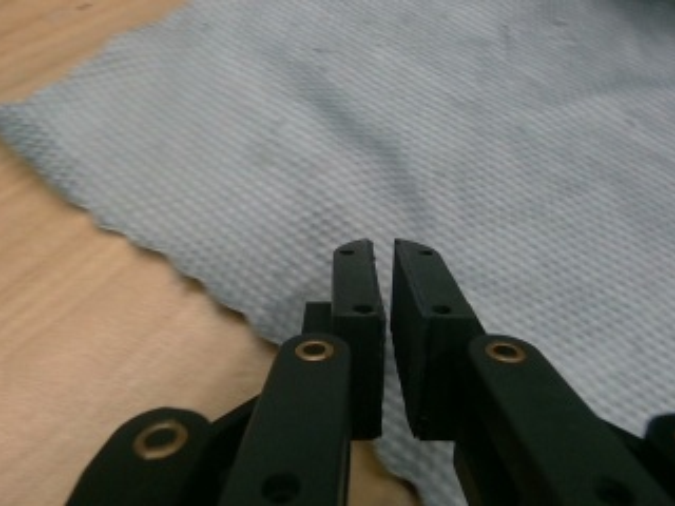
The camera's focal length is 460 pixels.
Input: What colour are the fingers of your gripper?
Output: The fingers of my gripper are black.
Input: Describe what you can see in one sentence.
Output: My black gripper fingers are pointing toward a textured, pale blue-grey cloth spread over a light wooden surface.
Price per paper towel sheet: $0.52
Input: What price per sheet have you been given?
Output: $0.52 per sheet
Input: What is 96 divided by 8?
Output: It's 12.
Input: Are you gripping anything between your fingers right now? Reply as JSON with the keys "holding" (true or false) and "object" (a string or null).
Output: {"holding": false, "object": null}
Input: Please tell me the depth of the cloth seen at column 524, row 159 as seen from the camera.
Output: Around 5.5 inches.
